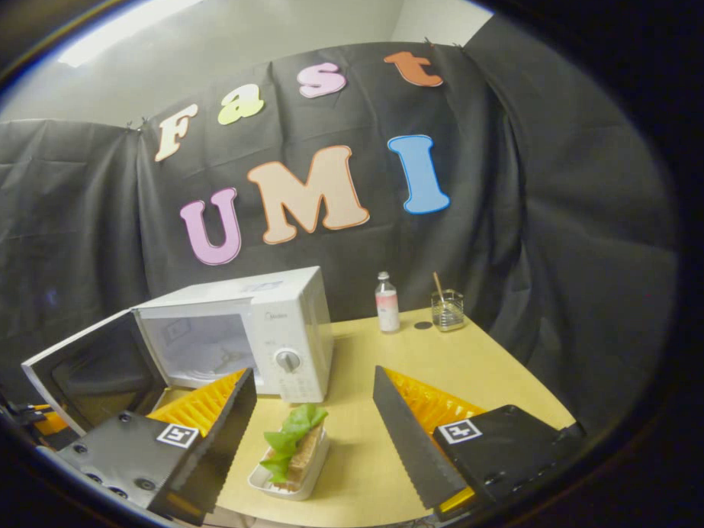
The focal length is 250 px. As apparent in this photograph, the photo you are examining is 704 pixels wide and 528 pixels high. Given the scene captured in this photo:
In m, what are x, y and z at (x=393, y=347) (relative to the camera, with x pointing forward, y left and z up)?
(0.577, -0.110, -0.236)

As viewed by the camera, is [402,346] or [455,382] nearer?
[455,382]

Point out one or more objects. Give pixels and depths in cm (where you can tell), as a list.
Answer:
- small white tray [291,455]
- white microwave [281,325]: 34.6 cm
- small bottle [388,302]: 65.1 cm

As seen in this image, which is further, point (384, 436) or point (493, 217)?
point (493, 217)

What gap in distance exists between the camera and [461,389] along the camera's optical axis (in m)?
0.354

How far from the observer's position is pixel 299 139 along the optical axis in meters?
0.714

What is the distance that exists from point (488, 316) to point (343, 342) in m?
0.578

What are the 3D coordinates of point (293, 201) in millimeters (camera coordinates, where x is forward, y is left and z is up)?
(745, 184, 229)

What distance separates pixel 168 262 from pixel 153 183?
0.446 m

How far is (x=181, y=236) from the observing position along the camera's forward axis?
0.812 meters

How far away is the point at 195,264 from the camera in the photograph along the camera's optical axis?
824mm

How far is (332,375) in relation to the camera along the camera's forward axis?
482mm

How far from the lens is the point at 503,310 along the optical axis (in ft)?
2.626

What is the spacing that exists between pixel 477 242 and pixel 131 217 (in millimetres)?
1447

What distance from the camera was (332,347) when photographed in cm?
60.5

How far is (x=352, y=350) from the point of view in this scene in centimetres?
59.5

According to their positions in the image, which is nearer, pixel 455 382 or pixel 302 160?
pixel 455 382

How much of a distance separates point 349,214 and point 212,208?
51.7 centimetres
